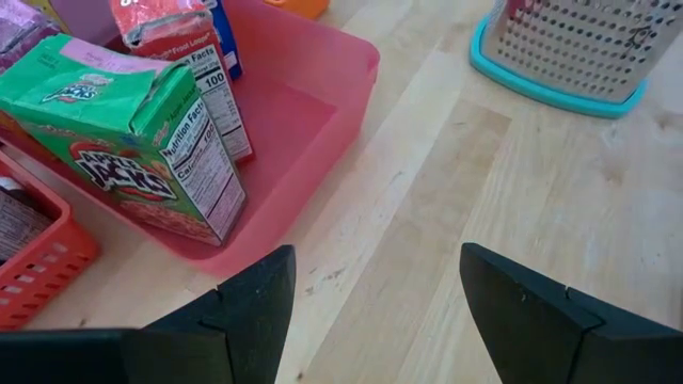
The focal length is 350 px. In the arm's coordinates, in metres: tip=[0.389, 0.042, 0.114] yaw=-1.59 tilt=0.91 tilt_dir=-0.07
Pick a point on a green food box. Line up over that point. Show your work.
Green food box: pixel (139, 134)
Going straight down, the gripper lands at: (351, 330)
Gap right in the picture ≈ -0.089 m
Gap up in the picture ≈ 0.048 m
Picture right, in the arm's axes = (cos(yaw), sin(yaw)) = (cos(-1.59), sin(-1.59)) = (-0.019, -1.000)
Picture up, in the arm's axes = (-sin(yaw), cos(yaw)) = (1.000, -0.019)
Move = gap right · picture right + gap up · picture up = -0.089 · (-0.019, -1.000) + 0.048 · (1.000, -0.019) = (0.050, 0.088) m
Goal = tip + move = (0.389, 0.042) + (0.050, 0.088) = (0.439, 0.130) m
Distance to move = √(0.050² + 0.088²) = 0.101 m
Lined up before the move (within 0.02 m)? 0.101 ≥ 0.02, so no
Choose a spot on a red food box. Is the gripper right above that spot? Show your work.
Red food box: pixel (183, 43)
Going straight down, the gripper lands at: (351, 330)
Gap right in the picture ≈ -0.088 m
Gap up in the picture ≈ 0.109 m
Picture right, in the arm's axes = (cos(yaw), sin(yaw)) = (cos(-1.59), sin(-1.59)) = (-0.019, -1.000)
Picture up, in the arm's axes = (-sin(yaw), cos(yaw)) = (1.000, -0.019)
Move = gap right · picture right + gap up · picture up = -0.088 · (-0.019, -1.000) + 0.109 · (1.000, -0.019) = (0.111, 0.086) m
Goal = tip + move = (0.389, 0.042) + (0.111, 0.086) = (0.500, 0.128) m
Distance to move = √(0.111² + 0.086²) = 0.140 m
Lined up (within 0.02 m)? 0.140 ≥ 0.02, so no
